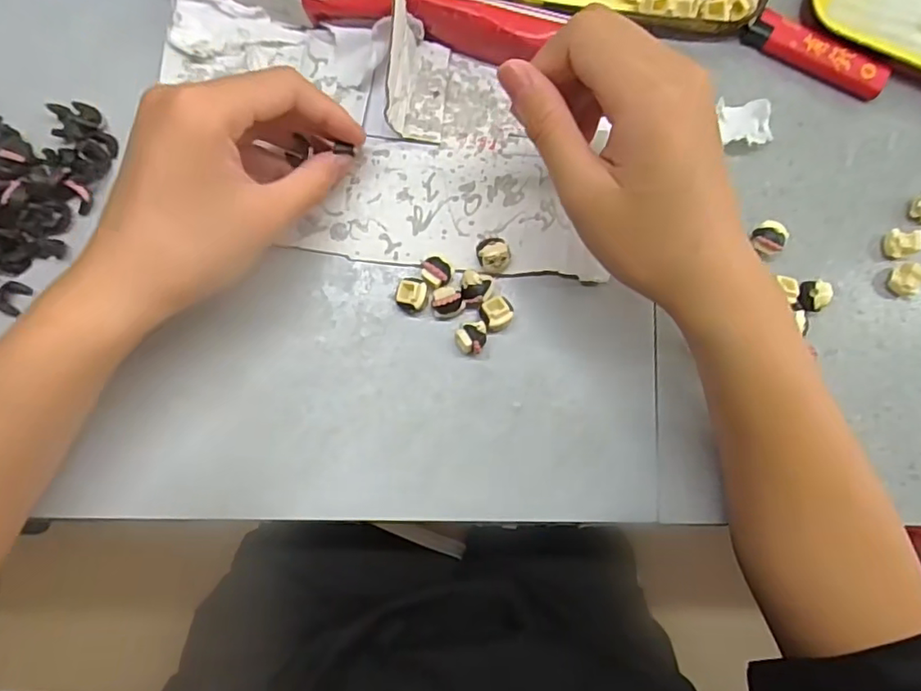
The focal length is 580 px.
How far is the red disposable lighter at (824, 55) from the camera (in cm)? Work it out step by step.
Endpoints: (750, 24), (883, 89)
Real size ≈ 8.0 cm
Size in the image = √((883 - 750)² + (89 - 24)²) = 148 px
Distance = focal length · real size / size in the image = 580 · 8.0 / 148 = 31.4 cm
